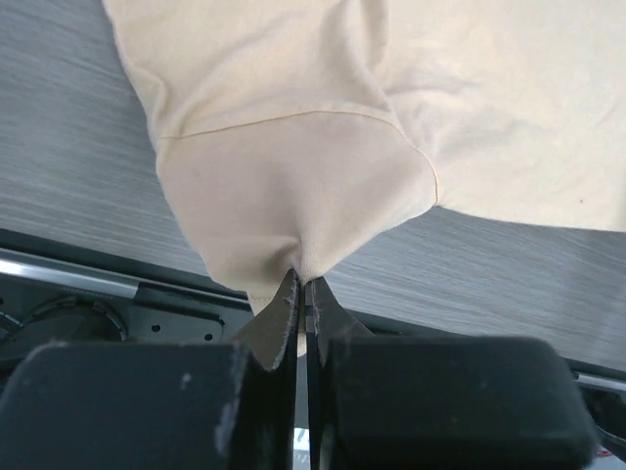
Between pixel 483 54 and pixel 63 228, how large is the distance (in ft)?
1.131

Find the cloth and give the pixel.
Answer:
(293, 186)

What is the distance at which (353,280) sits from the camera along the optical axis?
33.8 cm

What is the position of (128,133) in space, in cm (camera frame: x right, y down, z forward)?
(-12.5, -7.0, 25.7)

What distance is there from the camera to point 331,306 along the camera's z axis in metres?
0.109

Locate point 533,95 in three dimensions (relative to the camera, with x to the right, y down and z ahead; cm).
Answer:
(19.2, -12.4, 33.3)

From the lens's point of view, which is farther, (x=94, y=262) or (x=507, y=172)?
(x=507, y=172)

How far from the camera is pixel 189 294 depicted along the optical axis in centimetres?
29.8

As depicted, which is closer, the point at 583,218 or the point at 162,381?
the point at 162,381

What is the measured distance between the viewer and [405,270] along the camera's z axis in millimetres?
351

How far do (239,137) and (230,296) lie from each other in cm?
13.1

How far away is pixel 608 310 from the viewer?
45.5 cm

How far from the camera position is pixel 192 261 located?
0.956 ft

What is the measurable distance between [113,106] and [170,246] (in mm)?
102

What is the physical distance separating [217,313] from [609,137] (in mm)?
403

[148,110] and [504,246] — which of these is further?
[504,246]

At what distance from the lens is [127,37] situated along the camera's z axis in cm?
24.0

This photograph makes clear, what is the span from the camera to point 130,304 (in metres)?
0.283
